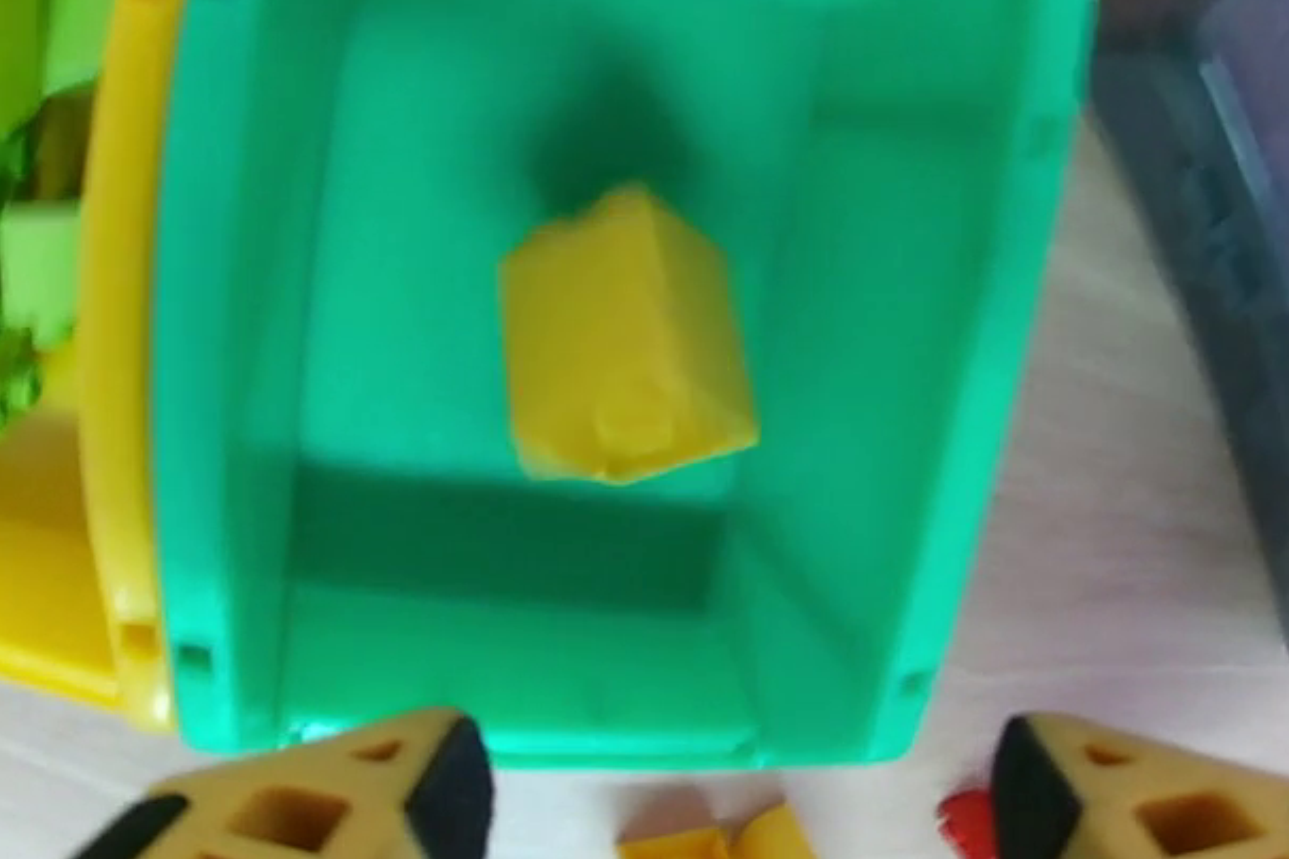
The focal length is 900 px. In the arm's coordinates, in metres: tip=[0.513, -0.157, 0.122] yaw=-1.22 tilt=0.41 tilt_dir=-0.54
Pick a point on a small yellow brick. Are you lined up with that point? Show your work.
Small yellow brick: at (624, 354)
Where the gripper would land: (579, 437)
Error right in the image: about -0.001 m
Error up in the image: about 0.032 m
Image right, in the arm's axes = (cos(yaw), sin(yaw)) = (cos(-1.22), sin(-1.22)) = (0.344, -0.939)
Image up, in the arm's axes = (-sin(yaw), cos(yaw)) = (0.939, 0.344)
Move = error right * image right + error up * image up = -0.001 * (0.344, -0.939) + 0.032 * (0.939, 0.344) = (0.030, 0.012) m
New position = tip + move = (0.513, -0.157) + (0.030, 0.012) = (0.543, -0.145) m
Distance to move = sqrt(0.030^2 + 0.012^2) = 0.032 m
Lined up (within 0.02 m)? 0.032 >= 0.02, so no
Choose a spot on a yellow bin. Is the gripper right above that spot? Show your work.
Yellow bin: at (15, 556)
Where the gripper would land: (579, 437)
Error right in the image: about -0.137 m
Error up in the image: about -0.017 m
Image right, in the arm's axes = (cos(yaw), sin(yaw)) = (cos(-1.22), sin(-1.22)) = (0.344, -0.939)
Image up, in the arm's axes = (-sin(yaw), cos(yaw)) = (0.939, 0.344)
Move = error right * image right + error up * image up = -0.137 * (0.344, -0.939) + (-0.017) * (0.939, 0.344) = (-0.063, 0.123) m
New position = tip + move = (0.513, -0.157) + (-0.063, 0.123) = (0.450, -0.034) m
Distance to move = sqrt((-0.063)^2 + 0.123^2) = 0.138 m
Lined up (within 0.02 m)? 0.138 >= 0.02, so no
